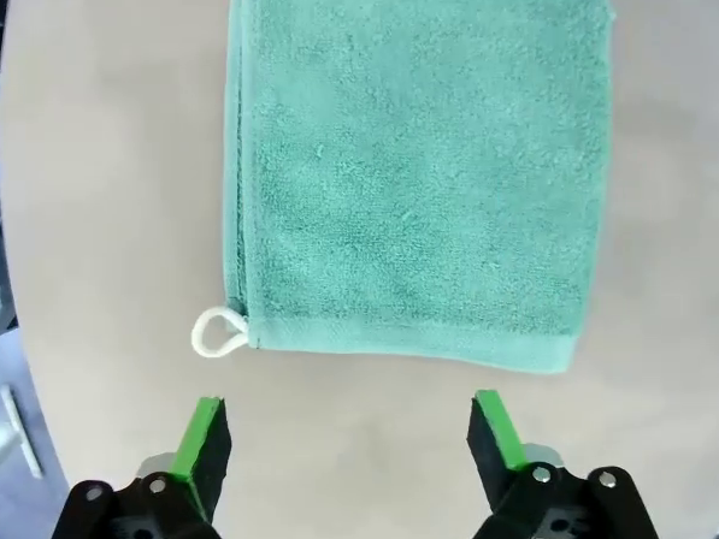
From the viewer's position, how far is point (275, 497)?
0.25 metres

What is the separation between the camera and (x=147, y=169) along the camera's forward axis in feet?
0.64

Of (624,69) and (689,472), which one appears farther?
(689,472)

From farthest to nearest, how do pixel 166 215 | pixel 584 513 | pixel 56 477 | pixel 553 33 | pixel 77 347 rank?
pixel 56 477 → pixel 77 347 → pixel 166 215 → pixel 553 33 → pixel 584 513

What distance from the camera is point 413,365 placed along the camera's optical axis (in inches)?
8.57

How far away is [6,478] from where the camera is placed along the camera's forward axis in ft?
4.81

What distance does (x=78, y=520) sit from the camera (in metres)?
0.07

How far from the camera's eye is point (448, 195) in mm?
192

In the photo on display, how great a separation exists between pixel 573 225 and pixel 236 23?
183 millimetres

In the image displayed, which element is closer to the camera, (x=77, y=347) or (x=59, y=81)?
(x=59, y=81)

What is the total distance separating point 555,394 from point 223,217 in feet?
0.65

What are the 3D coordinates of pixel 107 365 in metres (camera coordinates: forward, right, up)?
(0.228, -0.151, -0.056)

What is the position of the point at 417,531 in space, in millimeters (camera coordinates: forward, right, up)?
(253, 39, -174)

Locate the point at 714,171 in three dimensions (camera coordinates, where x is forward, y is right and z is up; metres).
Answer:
(0.179, 0.195, 0.056)

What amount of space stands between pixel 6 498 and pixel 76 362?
2418 mm

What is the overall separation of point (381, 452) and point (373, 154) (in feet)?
0.53

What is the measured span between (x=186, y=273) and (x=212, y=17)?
127mm

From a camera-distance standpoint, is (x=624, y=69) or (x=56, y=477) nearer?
(x=624, y=69)

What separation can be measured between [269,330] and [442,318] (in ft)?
0.28

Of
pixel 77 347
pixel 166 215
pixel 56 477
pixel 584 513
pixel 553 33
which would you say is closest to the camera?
pixel 584 513

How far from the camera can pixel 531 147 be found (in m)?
0.18

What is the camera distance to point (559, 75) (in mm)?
172

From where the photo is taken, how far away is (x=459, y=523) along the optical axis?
0.25m
